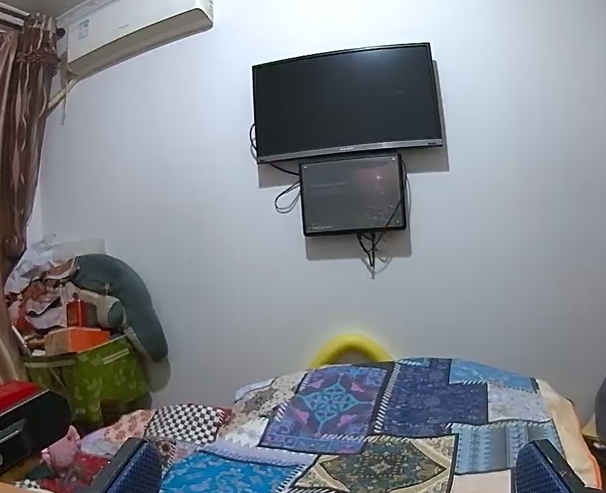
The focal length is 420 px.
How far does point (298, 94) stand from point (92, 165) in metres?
1.15

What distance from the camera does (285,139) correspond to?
1.65 m

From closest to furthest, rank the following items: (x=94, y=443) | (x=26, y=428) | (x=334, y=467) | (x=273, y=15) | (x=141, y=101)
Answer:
(x=26, y=428) < (x=334, y=467) < (x=94, y=443) < (x=273, y=15) < (x=141, y=101)

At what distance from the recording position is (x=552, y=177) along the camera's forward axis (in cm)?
144.9

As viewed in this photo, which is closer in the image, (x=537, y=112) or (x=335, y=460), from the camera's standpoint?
(x=335, y=460)

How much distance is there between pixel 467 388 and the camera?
771mm

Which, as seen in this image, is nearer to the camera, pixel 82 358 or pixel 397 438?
pixel 397 438

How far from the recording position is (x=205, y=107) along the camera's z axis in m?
1.83

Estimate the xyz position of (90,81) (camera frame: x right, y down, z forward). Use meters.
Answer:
(-1.180, -0.971, 2.034)

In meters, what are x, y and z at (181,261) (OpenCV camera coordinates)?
(-0.547, 0.055, 1.862)

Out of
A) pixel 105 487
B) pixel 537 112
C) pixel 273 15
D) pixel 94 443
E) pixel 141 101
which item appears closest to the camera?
pixel 105 487

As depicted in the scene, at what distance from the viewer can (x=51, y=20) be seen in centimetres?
192.7

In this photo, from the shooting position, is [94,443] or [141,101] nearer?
[94,443]

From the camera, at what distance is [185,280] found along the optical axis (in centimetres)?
186.1

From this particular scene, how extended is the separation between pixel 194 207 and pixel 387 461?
1.48 metres

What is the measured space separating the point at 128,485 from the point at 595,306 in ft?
5.91

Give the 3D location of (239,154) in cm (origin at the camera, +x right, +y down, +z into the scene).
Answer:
(-27.4, -40.0, 178.7)

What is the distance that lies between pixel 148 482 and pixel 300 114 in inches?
64.99

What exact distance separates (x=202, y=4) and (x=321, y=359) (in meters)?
1.71

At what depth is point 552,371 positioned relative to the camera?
4.769 feet

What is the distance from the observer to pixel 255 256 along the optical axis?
5.810 feet

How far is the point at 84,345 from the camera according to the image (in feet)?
5.04

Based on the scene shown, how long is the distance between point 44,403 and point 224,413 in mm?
1102
